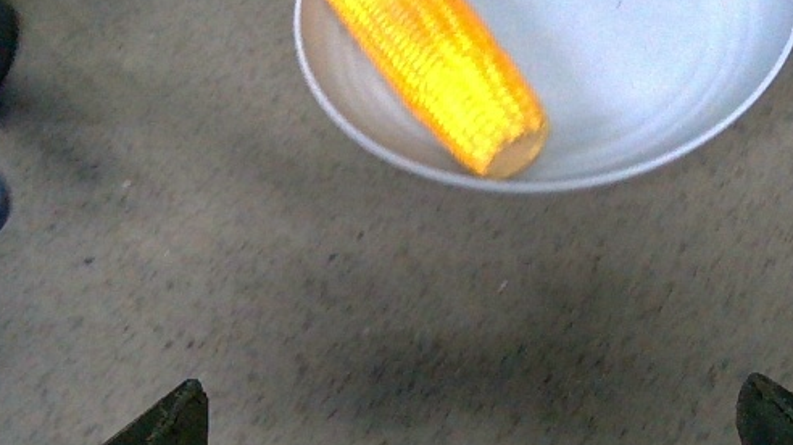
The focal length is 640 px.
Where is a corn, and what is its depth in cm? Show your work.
Location: (402, 8)
Edge pixels: (384, 74), (470, 7)
Size in the image = √((470 - 384)² + (74 - 7)²) = 109 px
True size ≈ 4.5 cm
Distance from the camera = focal length · true size / size in the image = 640 · 4.5 / 109 = 26.4 cm
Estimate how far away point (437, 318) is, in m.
0.257
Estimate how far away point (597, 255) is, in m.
0.257
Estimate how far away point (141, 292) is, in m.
0.286
